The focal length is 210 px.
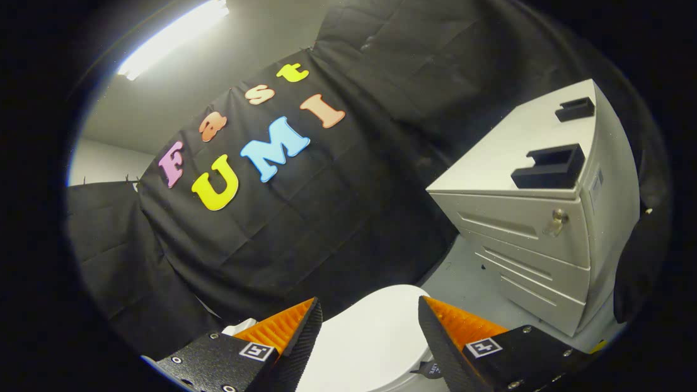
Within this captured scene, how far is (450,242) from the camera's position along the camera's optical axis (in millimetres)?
1261

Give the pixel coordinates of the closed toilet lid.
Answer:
(366, 350)

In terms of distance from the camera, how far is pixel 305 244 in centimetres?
108.9

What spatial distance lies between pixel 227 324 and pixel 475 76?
6.724 ft

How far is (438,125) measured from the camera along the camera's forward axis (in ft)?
3.317

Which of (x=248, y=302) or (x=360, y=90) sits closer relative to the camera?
(x=248, y=302)

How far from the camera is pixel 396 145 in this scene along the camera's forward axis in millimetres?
1230

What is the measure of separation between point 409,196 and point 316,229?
0.608 metres

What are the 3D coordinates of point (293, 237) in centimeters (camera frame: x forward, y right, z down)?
(108.4, -30.2, 25.7)

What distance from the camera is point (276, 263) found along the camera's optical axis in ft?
3.410

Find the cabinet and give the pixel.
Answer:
(612, 186)

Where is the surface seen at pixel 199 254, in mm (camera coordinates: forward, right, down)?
(937, -888, 358)

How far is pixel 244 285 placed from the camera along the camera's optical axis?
97.2 centimetres

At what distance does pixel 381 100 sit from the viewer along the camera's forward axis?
1.136 m

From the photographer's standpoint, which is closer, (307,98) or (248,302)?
(248,302)

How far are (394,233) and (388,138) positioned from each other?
0.677 metres

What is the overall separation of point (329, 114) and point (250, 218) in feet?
2.848

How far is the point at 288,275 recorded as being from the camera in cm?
103.9
